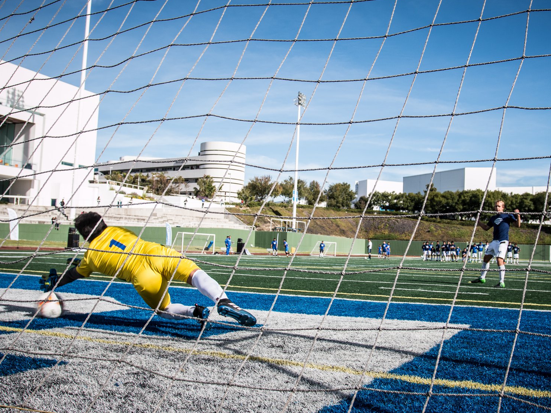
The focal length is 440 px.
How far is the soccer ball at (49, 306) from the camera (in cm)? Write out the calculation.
Edge pixels: (36, 304), (63, 304)
Real size: about 23.5 cm
Size in the image = 63 - 36 = 27 px
Depth = focal length * real size / size in the image = 440 * 23.5 / 27 = 383.0 cm
